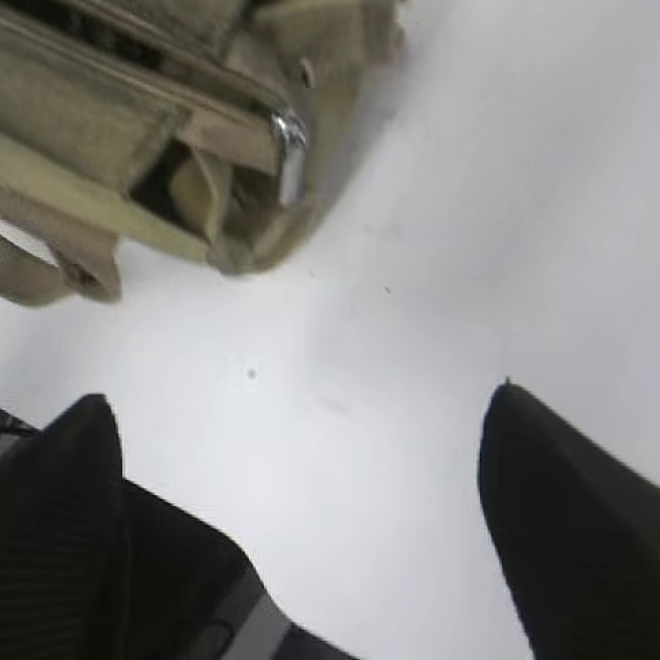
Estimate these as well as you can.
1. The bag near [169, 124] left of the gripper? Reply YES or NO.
YES
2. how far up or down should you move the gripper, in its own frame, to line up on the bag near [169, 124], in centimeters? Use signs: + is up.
4.3
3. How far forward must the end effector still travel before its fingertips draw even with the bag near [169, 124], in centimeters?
8.4
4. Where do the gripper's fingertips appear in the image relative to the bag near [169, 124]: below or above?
below
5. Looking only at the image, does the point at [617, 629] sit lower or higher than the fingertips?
lower
